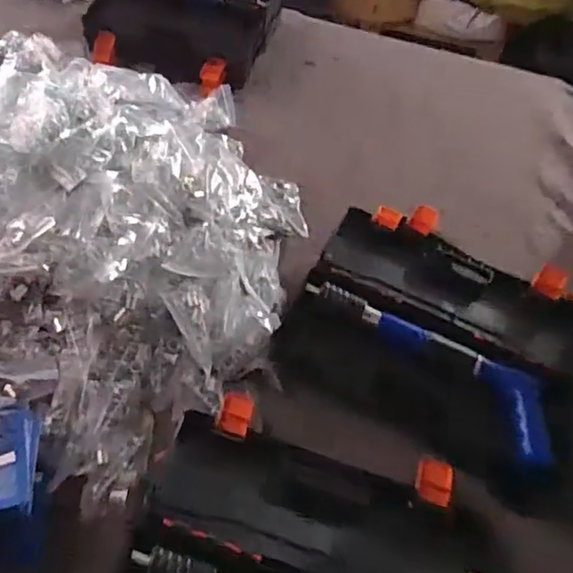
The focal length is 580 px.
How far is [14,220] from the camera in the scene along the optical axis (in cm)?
69.8

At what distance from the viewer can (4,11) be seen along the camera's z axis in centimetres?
118.3

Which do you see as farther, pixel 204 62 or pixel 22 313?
pixel 204 62

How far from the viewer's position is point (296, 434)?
750 millimetres

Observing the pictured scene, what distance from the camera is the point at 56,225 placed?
69.1 cm

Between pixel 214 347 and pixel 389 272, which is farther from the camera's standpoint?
pixel 389 272

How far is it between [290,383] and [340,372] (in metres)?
0.063

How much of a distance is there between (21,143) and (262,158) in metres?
0.448

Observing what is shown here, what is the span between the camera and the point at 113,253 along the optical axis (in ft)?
2.337

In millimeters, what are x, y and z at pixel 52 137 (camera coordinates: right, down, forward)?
(-326, -207, 763)

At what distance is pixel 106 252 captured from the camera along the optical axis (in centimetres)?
70.4

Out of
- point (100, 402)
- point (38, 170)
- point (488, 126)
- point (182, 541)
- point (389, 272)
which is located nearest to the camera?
point (182, 541)

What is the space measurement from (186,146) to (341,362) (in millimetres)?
381

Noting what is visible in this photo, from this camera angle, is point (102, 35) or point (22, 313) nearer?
point (22, 313)

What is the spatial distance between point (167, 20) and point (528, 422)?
88.9cm

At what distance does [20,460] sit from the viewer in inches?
24.49

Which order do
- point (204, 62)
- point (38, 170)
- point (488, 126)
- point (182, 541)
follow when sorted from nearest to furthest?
point (182, 541)
point (38, 170)
point (204, 62)
point (488, 126)

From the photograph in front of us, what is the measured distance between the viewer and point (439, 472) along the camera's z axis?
2.347 ft

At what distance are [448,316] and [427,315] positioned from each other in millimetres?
29

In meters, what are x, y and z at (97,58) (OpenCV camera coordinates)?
(-0.378, -0.456, 1.084)

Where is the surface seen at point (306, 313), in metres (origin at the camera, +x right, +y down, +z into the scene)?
(0.023, 0.031, 0.775)

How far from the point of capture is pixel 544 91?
126.2 cm

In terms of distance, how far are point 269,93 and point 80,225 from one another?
566 mm
